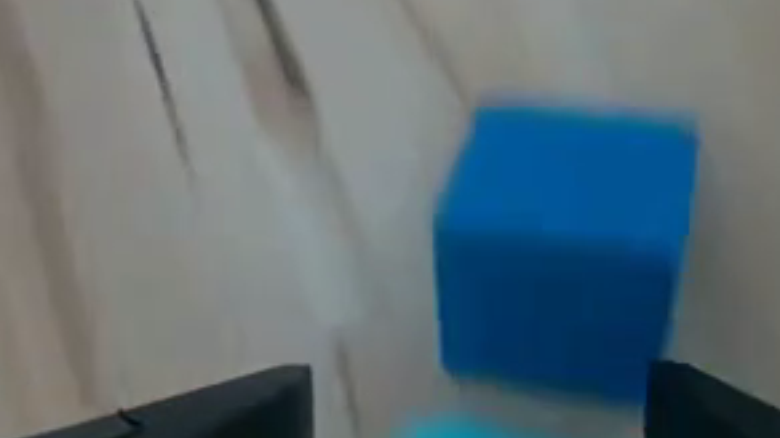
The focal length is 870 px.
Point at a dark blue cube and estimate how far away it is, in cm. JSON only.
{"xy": [564, 247], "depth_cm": 10.4}
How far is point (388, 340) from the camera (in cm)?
13.0
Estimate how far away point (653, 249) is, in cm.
10.1
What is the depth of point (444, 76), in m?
0.131
